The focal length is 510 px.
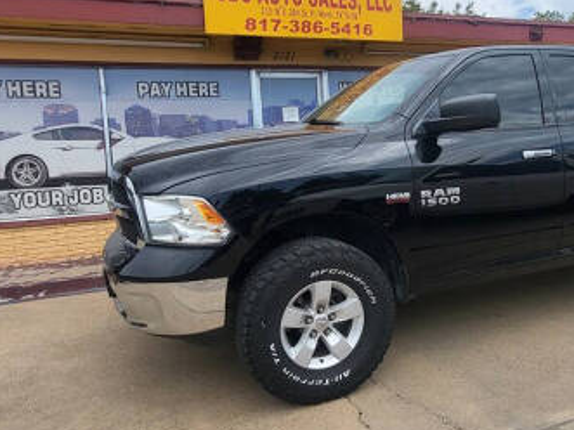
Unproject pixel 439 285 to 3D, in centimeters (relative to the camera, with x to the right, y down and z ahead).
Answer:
(91, 40, 290)

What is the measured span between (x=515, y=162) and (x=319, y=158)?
1232mm

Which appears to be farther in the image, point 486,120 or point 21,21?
point 21,21

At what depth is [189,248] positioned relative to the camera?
2.48m

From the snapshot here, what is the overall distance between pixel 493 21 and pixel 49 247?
7235 millimetres

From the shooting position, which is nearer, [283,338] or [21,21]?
[283,338]

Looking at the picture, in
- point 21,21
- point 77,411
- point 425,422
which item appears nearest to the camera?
point 425,422

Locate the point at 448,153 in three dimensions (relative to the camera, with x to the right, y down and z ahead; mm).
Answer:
(928, -356, 2767)

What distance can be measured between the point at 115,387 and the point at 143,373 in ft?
0.59

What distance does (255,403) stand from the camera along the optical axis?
2.77 m

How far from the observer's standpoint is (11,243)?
6625 millimetres

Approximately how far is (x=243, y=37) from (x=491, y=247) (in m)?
5.04

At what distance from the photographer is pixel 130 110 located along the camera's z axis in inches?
280

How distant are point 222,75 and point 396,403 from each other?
577 centimetres

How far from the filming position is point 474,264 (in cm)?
293

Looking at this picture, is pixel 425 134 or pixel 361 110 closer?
pixel 425 134

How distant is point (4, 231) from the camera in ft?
21.6

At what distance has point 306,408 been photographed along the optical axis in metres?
2.66

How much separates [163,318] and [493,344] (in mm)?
2043

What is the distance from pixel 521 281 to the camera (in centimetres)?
433

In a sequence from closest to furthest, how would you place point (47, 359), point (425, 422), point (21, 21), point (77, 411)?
point (425, 422) → point (77, 411) → point (47, 359) → point (21, 21)

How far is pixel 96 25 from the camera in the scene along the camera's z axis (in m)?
6.19

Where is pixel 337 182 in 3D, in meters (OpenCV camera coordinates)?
(0.28, -0.17, 2.59)
